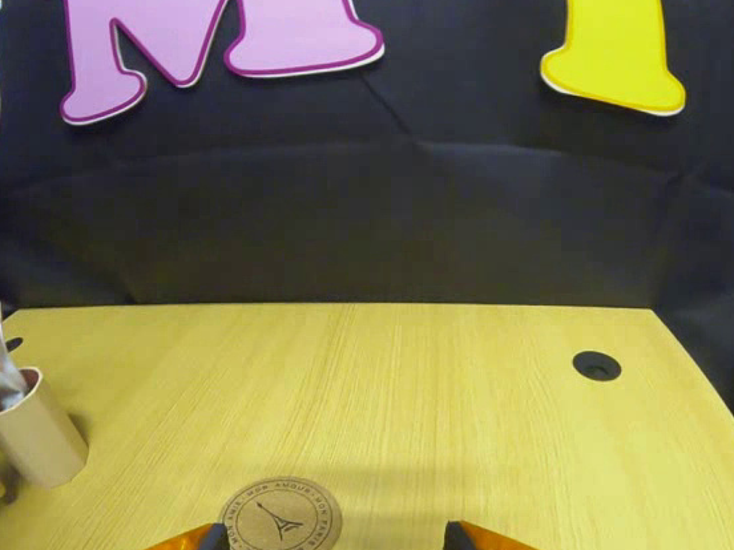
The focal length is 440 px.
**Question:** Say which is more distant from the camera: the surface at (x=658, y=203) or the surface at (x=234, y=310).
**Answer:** the surface at (x=234, y=310)

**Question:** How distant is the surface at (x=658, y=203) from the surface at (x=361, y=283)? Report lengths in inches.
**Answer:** about 15.3 inches

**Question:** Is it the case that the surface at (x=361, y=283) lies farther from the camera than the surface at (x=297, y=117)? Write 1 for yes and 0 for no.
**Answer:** 1

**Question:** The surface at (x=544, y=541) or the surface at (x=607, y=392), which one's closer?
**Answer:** the surface at (x=544, y=541)

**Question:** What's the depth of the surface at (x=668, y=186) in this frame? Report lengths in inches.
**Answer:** about 15.7 inches

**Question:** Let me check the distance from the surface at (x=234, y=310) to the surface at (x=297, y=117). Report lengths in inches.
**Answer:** about 12.2 inches

